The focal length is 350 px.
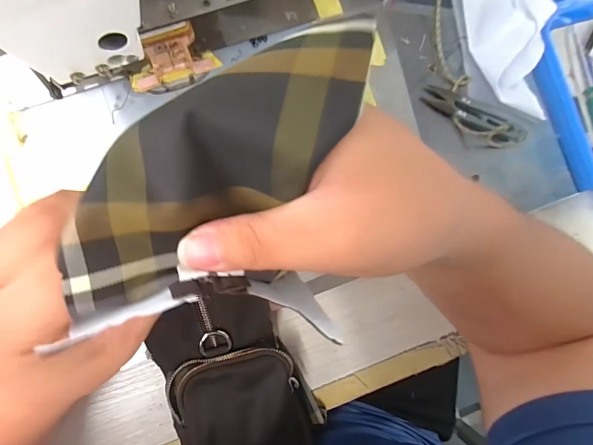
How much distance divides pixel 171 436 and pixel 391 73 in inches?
16.34

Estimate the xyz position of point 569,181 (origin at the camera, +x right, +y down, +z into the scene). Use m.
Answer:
(0.279, -0.043, 0.389)

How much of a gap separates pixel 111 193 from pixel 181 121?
38 mm

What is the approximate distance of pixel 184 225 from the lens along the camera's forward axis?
13.6 cm

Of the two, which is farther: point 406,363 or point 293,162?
point 406,363

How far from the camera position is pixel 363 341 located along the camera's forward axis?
0.358m

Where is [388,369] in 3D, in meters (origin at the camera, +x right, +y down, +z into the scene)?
(0.091, 0.148, 0.361)

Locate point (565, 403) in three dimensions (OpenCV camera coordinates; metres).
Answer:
(0.174, 0.119, 0.247)

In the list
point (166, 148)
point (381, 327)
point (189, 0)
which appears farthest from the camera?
point (381, 327)

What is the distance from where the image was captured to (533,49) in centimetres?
36.5

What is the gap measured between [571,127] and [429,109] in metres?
0.156

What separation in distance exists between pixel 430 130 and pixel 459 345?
0.729 feet

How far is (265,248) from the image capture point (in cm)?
13.4

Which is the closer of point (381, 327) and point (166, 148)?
point (166, 148)

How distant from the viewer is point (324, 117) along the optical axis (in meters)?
0.119

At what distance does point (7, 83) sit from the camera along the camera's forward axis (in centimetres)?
32.4

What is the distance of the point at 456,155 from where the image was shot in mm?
373

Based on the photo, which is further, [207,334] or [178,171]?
[207,334]

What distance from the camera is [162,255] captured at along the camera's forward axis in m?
0.141

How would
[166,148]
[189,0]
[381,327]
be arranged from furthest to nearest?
[381,327] > [189,0] > [166,148]

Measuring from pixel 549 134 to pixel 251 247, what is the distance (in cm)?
39.3

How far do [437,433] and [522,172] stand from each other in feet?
1.197

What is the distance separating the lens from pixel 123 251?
0.130m
